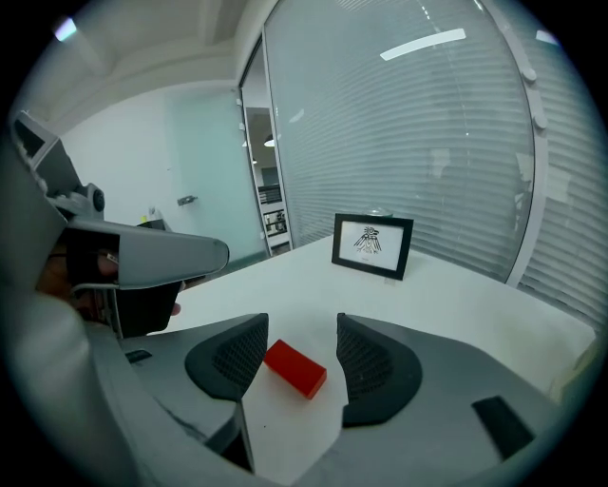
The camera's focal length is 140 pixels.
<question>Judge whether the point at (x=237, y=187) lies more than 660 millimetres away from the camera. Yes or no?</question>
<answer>Yes.</answer>
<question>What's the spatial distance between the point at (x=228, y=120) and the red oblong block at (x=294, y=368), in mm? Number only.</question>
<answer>2079</answer>
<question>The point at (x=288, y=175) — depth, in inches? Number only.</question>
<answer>32.0</answer>
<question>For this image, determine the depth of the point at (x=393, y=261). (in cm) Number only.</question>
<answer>23.4</answer>
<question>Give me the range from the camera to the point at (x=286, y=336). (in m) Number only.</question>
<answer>0.174</answer>
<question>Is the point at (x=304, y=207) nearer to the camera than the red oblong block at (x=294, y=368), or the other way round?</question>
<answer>red oblong block at (x=294, y=368)</answer>
